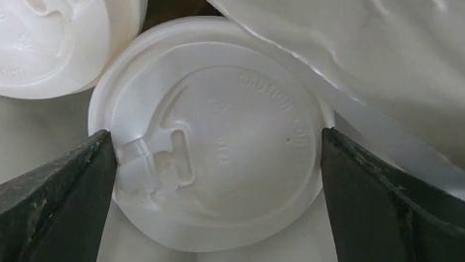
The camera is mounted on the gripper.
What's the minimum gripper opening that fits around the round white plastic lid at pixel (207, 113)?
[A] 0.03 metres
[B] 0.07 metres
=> [B] 0.07 metres
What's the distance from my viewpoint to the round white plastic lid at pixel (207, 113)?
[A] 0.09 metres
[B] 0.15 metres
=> [B] 0.15 metres
